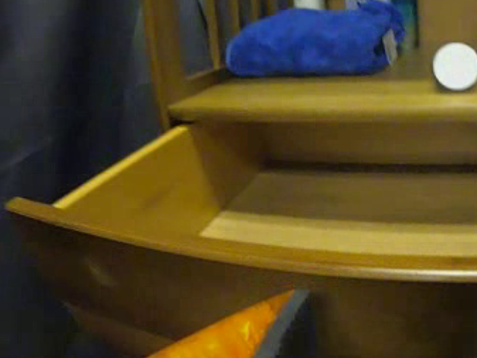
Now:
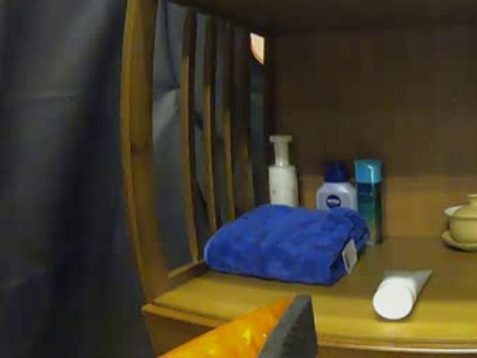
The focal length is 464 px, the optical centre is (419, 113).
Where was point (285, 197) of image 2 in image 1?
[311, 1]
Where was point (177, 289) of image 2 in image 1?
[198, 94]
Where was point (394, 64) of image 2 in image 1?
out of view
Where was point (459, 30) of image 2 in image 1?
out of view
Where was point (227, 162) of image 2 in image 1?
out of view
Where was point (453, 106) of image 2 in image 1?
out of view
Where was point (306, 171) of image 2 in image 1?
out of view
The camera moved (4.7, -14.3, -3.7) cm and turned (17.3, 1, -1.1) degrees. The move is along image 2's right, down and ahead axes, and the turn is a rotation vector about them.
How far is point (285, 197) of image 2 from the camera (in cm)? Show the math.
Same point in image 1: (311, 1)
Lens distortion: too large to triangulate
Depth ≈ 77.8 cm
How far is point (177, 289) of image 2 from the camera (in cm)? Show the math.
Same point in image 1: (198, 94)
Lens distortion: too large to triangulate
Depth ≈ 48.0 cm
